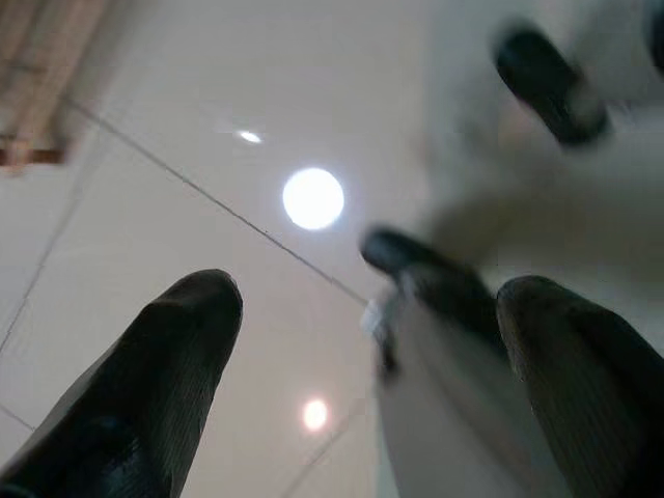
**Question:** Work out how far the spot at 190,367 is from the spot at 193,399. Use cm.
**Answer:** 0.7 cm

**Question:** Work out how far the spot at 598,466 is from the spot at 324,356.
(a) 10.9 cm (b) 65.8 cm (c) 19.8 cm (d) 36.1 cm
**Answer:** b

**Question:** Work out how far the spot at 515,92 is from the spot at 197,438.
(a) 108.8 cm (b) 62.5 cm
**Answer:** b

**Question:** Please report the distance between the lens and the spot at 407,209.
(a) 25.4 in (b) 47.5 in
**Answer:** a

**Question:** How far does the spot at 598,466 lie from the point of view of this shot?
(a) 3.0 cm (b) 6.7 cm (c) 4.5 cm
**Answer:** b

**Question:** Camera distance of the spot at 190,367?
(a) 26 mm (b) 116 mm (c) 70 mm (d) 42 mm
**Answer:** c

